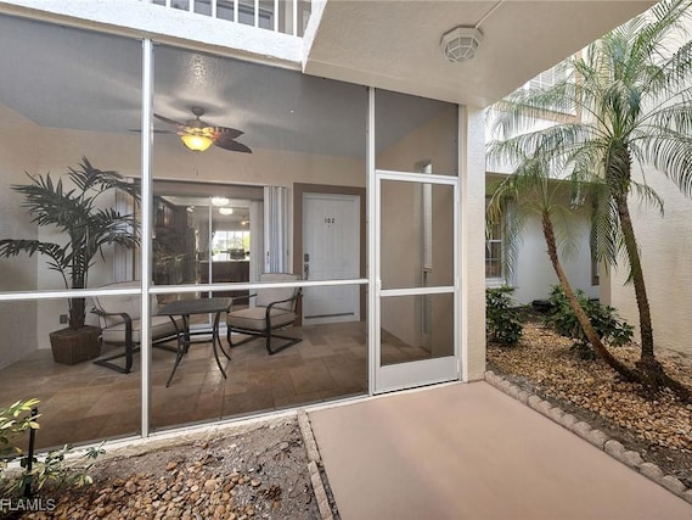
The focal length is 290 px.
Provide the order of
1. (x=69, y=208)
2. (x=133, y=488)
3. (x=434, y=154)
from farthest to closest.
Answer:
(x=434, y=154)
(x=69, y=208)
(x=133, y=488)

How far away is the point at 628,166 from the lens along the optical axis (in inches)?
110

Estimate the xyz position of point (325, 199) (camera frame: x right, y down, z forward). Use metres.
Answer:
(-0.20, -0.64, 3.07)

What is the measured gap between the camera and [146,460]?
2179mm

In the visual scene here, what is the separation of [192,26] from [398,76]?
166 centimetres

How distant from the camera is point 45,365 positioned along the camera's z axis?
8.08 feet

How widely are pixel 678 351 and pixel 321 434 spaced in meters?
5.21

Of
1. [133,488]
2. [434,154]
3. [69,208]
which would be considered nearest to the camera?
[133,488]

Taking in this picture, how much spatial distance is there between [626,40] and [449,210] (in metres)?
2.44

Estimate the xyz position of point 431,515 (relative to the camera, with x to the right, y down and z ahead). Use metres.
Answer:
(0.48, 1.44, 1.61)

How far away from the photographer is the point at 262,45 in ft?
8.11

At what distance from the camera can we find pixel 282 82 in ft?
8.74

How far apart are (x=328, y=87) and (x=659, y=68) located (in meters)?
3.26

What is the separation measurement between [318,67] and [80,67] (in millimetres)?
1770

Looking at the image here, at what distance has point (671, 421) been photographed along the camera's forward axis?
233 cm

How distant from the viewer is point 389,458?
6.71 feet

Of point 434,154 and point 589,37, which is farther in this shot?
point 434,154

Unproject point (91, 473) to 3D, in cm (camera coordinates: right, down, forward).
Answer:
(-171, 144, 207)

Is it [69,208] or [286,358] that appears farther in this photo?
[286,358]

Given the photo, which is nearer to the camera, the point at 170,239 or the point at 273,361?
the point at 170,239

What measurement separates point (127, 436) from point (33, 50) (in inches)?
115

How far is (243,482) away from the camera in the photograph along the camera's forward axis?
1.92 metres

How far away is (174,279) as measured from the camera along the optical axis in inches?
97.4
